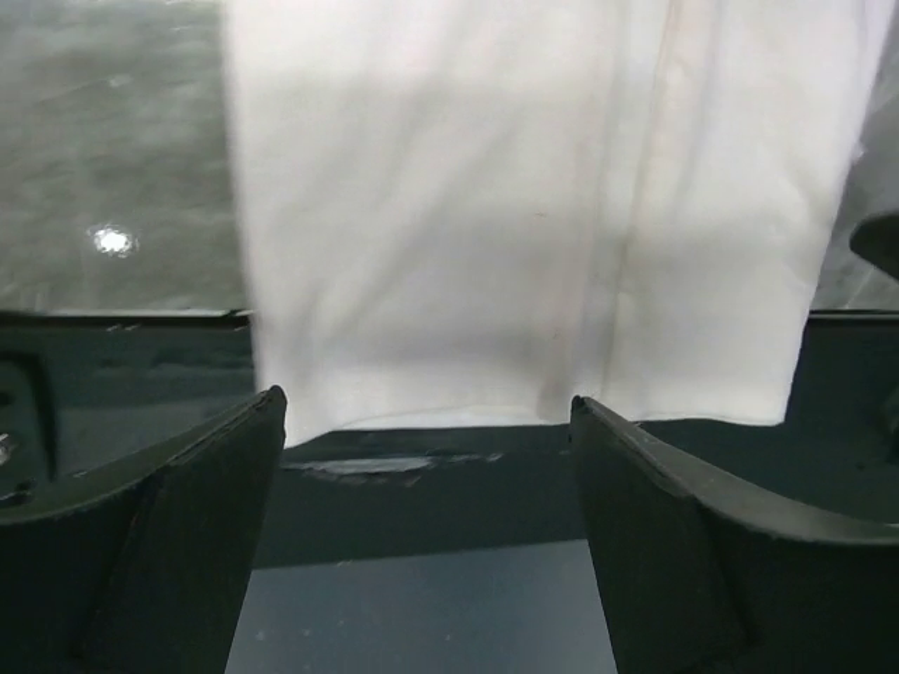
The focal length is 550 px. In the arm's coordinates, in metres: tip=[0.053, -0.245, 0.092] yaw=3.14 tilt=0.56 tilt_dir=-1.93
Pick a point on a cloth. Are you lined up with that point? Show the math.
Cloth: at (516, 207)
Spot straight below the gripper: (390, 312)
Error right in the image ≈ 0.052 m
Error up in the image ≈ 0.042 m
Image right, in the arm's axes = (cos(yaw), sin(yaw)) = (cos(3.14), sin(3.14)) = (-1.000, 0.002)
Image up, in the arm's axes = (-sin(yaw), cos(yaw)) = (-0.002, -1.000)
Move = error right · image right + error up · image up = 0.052 · (-1.000, 0.002) + 0.042 · (-0.002, -1.000) = (-0.052, -0.042) m
New position = tip + move = (0.053, -0.245) + (-0.052, -0.042) = (0.001, -0.287) m
Length of the move = √((-0.052)² + (-0.042)²) = 0.067 m
Lined up (within 0.02 m)? 0.067 ≥ 0.02, so no
